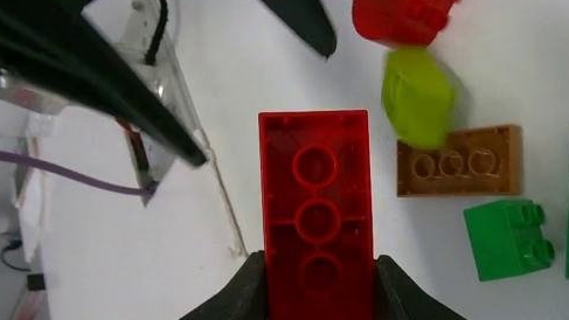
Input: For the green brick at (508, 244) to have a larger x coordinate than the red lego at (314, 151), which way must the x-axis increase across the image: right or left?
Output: right
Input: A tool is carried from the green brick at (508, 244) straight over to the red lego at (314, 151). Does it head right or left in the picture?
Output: left
